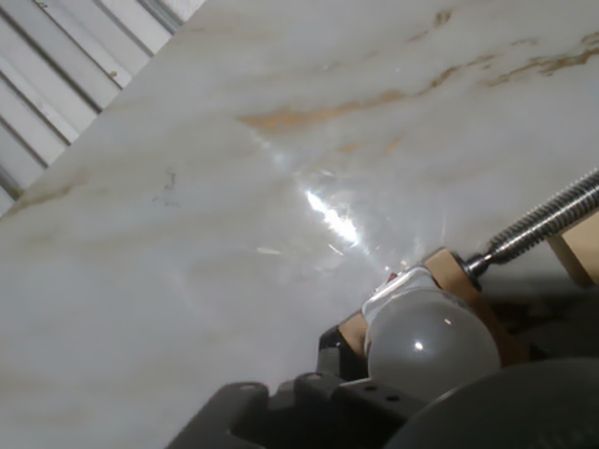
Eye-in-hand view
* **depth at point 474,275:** 295 millimeters
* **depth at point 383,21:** 322 millimeters
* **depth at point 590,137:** 302 millimeters
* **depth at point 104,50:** 348 millimeters
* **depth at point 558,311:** 301 millimeters
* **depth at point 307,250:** 323 millimeters
